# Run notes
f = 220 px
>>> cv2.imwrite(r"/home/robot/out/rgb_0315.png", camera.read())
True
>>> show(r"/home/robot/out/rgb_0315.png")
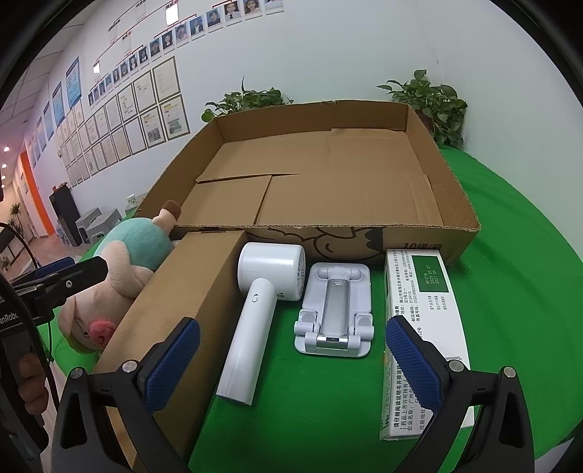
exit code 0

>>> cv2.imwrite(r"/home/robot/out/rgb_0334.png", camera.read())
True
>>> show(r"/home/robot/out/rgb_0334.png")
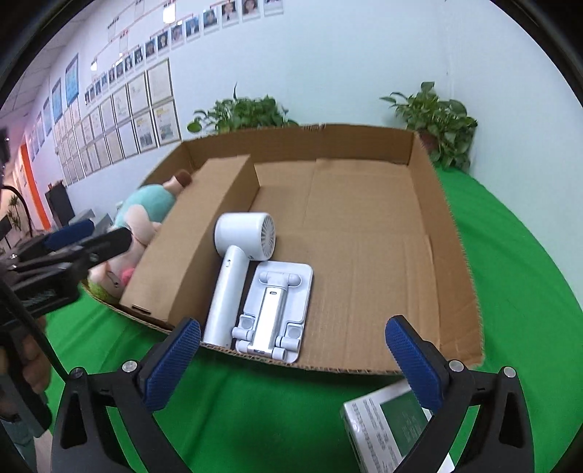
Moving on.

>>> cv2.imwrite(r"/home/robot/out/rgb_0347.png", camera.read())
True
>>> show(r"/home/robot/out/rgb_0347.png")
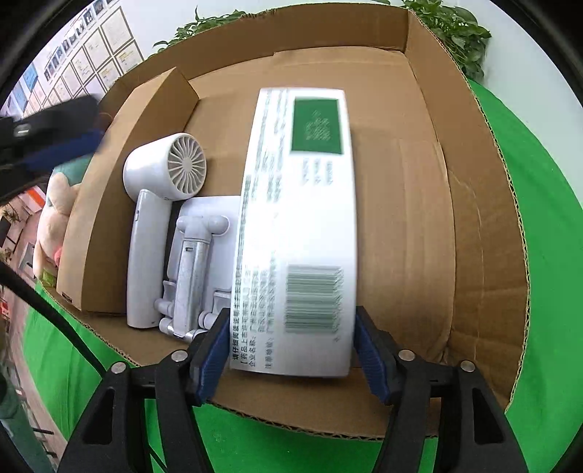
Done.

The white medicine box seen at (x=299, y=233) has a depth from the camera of 11.1 centimeters.
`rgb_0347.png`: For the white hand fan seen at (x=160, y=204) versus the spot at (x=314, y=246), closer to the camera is the spot at (x=314, y=246).
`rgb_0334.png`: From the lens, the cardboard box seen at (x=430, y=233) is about 23.1 centimeters away.
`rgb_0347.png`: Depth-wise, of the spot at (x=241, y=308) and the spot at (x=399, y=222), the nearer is the spot at (x=241, y=308).
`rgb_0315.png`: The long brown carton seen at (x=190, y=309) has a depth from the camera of 15.1 centimeters.
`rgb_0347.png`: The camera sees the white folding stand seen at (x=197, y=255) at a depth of 12.4 centimeters.
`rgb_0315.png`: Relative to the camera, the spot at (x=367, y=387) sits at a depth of 14.4 centimeters.
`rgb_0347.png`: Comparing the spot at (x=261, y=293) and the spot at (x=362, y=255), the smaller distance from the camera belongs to the spot at (x=261, y=293).
